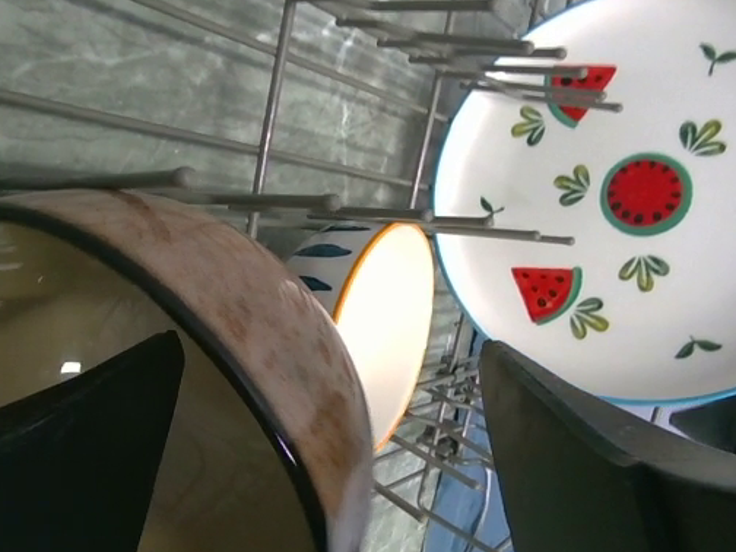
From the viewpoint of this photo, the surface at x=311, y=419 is 4 in away.
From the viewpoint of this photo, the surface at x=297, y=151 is 12 in away.
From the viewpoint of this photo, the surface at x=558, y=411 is 4 in away.
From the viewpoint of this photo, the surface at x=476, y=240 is 13 in away.
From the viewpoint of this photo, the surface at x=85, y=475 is 4 in away.
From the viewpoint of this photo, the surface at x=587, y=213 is 12 in away.
